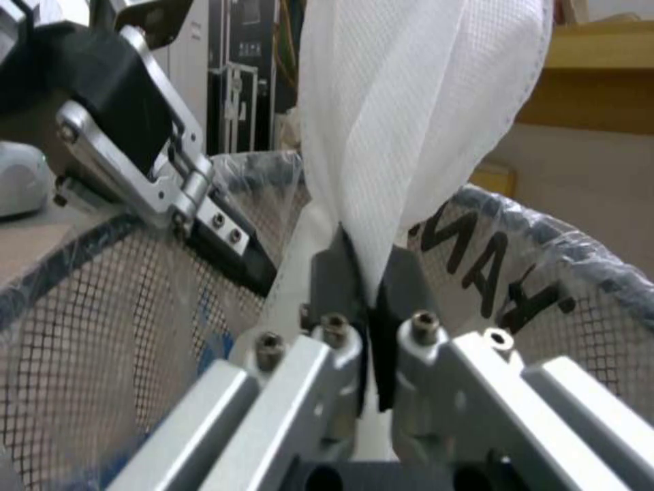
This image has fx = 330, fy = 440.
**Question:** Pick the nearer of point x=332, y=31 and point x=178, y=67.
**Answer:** Point x=332, y=31, it seems.

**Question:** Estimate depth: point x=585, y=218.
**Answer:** Maybe 1.54 m.

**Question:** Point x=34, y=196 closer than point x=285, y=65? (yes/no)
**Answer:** Yes.

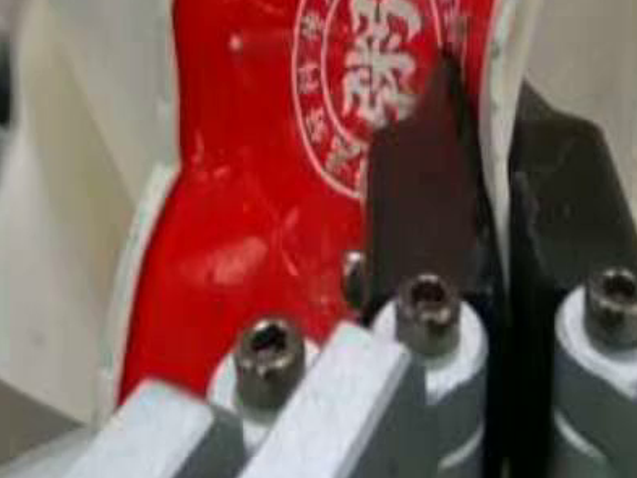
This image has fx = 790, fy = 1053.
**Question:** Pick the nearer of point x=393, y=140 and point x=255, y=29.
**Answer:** Point x=393, y=140, it seems.

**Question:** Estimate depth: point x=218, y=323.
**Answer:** Maybe 0.14 m.

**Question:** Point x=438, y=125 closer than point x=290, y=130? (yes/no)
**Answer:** Yes.

